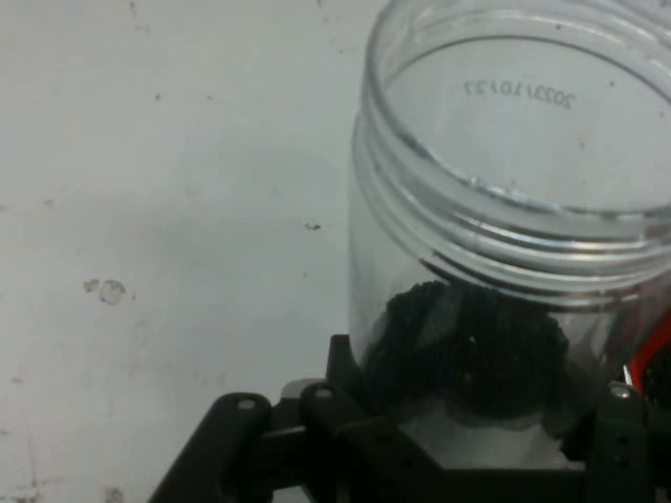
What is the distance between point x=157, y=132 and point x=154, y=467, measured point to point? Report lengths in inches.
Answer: 7.2 inches
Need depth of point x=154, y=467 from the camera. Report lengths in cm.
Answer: 26.3 centimetres
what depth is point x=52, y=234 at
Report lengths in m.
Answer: 0.322 metres
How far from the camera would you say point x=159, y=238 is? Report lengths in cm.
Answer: 32.0 centimetres
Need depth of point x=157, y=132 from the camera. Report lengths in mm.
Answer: 355 millimetres
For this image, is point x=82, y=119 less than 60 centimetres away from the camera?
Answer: Yes
